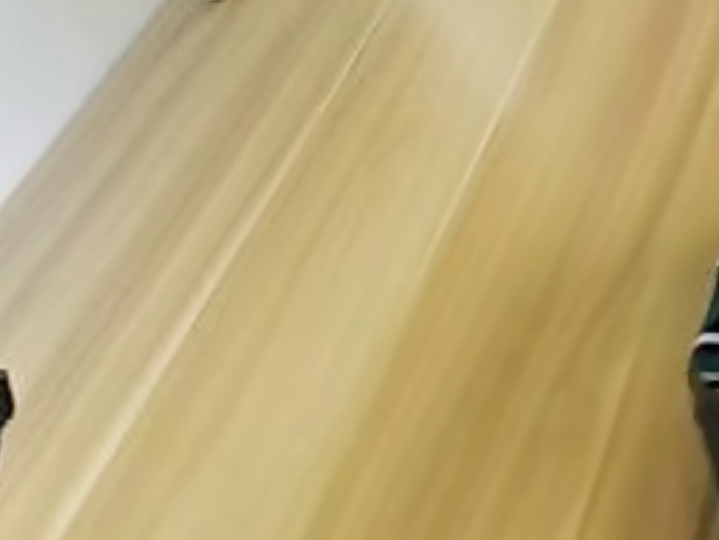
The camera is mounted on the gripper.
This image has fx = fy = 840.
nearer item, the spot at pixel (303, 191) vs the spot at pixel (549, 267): The spot at pixel (549, 267)
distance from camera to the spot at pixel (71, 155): 694 millimeters
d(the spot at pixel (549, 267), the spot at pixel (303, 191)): 153 millimeters
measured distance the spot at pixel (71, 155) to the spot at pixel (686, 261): 602 millimeters
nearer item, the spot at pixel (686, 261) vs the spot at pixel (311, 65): The spot at pixel (686, 261)
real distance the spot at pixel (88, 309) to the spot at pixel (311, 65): 169 millimeters
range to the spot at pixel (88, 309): 424 millimeters
